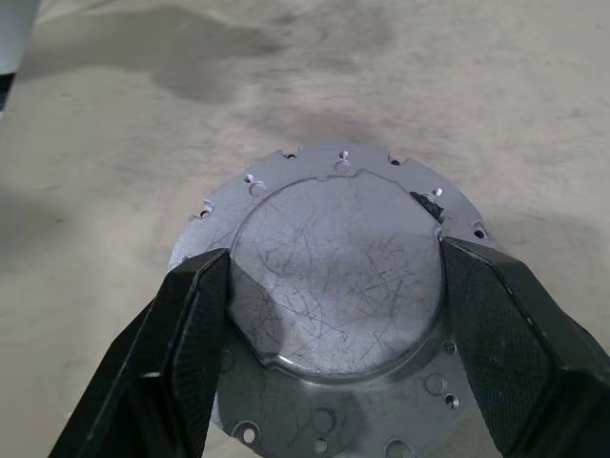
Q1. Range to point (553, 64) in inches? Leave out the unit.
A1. 8.5

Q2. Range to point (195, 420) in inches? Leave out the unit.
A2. 2.7

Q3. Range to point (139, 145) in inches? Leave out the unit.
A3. 7.9

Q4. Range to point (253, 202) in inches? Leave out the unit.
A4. 4.2

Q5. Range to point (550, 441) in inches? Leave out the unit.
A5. 2.4

